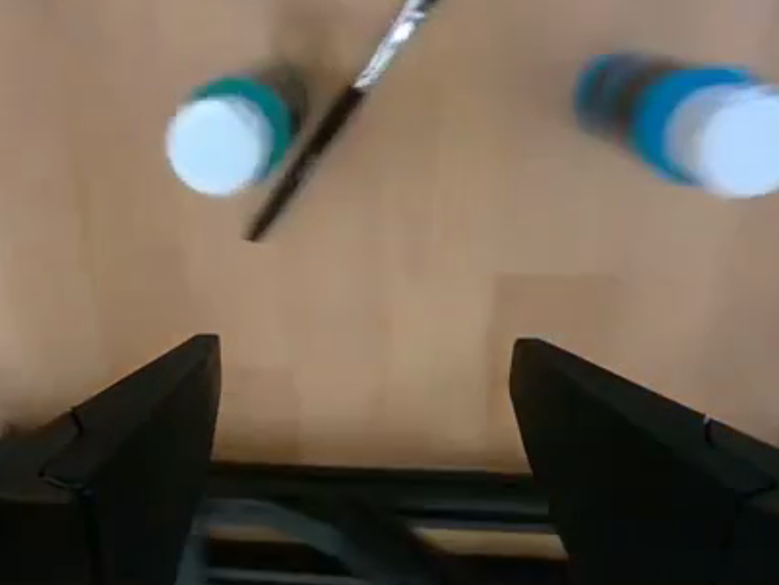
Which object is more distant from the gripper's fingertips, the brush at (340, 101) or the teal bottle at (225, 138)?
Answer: brush
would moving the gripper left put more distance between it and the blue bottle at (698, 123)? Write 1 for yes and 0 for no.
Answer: 1
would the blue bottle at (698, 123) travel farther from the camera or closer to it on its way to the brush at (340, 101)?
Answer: farther
